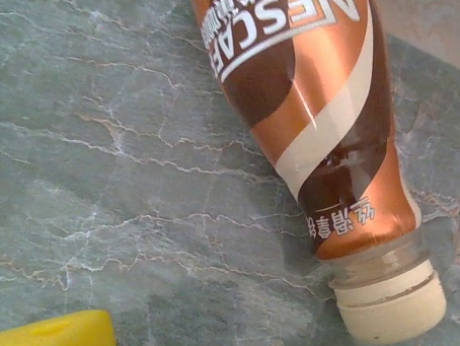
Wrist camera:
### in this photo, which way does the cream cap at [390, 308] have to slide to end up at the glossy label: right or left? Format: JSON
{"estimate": "left"}

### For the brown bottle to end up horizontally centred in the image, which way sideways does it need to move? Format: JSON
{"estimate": "left"}

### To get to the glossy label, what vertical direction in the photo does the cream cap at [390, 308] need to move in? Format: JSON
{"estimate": "up"}

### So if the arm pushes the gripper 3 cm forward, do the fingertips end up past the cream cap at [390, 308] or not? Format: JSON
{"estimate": true}

